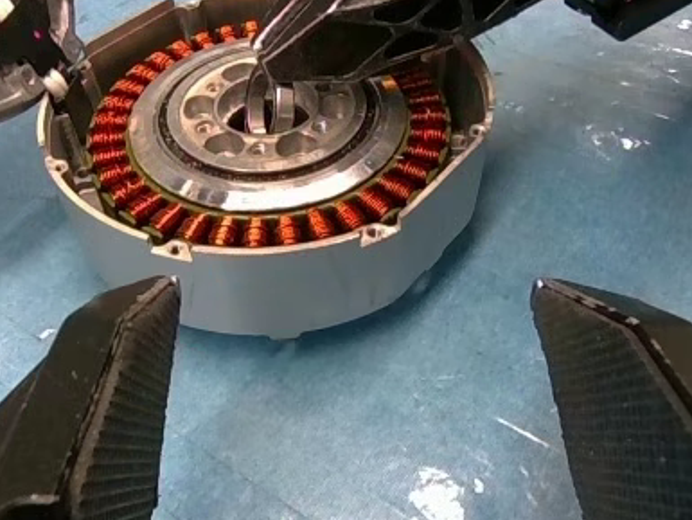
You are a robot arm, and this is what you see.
How far does point (x=76, y=65) lie from the point of view of this shot? Measure in centimeters. Number only. Answer: 15.3
How far does point (x=381, y=117) lie from the point of view of this shot? Measure in centimeters. Number only. Answer: 14.8
How far does point (x=117, y=258) lie from the point of view of this shot? Measure in centimeters. Number only. Answer: 12.7
How far does point (x=453, y=63) lie from the point of view of this shot? Measure in centimeters. Number only. Answer: 15.9
How far does point (x=324, y=254) lie from the point of view of this shot? Measure in centimeters. Number only. Answer: 12.0
How far does point (x=491, y=197) lie from the point of view of this shot? Measure in centimeters. Number only. Answer: 17.6
Point (x=629, y=353) is how far from the camera? Measure in centimeters. Number only. Answer: 8.1
